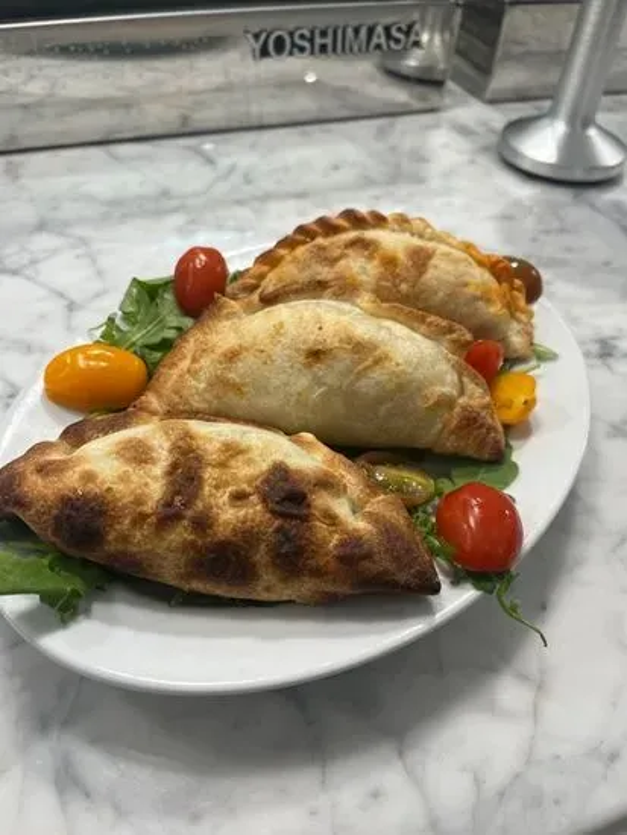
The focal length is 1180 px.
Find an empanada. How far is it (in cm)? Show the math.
Location: (331, 377)
Opposite edges: (167, 356), (489, 398)
Span in the image = sqrt((489 - 167)^2 + (398 - 356)^2) = 325 px
Real span ≈ 10.8 cm
Distance = focal length * real span / span in the image = 1180 * 10.8 / 325 = 39.2 cm
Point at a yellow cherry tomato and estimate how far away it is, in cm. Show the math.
Location: (94, 377)
Opposite edges: (44, 380), (146, 375)
Span in the image = sqrt((146 - 44)^2 + (380 - 375)^2) = 102 px
Real span ≈ 3.4 cm
Distance = focal length * real span / span in the image = 1180 * 3.4 / 102 = 39.3 cm
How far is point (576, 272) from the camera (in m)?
0.56
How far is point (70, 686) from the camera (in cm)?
36.1
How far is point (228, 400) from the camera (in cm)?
39.6
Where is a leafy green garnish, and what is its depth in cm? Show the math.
Location: (146, 321)
Opposite edges: (131, 349), (169, 278)
Span in the image = sqrt((169 - 131)^2 + (349 - 278)^2) = 81 px
Real span ≈ 3.0 cm
Distance = focal length * real span / span in the image = 1180 * 3.0 / 81 = 43.7 cm
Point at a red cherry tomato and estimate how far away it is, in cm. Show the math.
Location: (480, 527)
Opposite edges: (453, 491), (510, 567)
Span in the image = sqrt((510 - 453)^2 + (567 - 491)^2) = 95 px
Real span ≈ 2.8 cm
Distance = focal length * real span / span in the image = 1180 * 2.8 / 95 = 34.8 cm
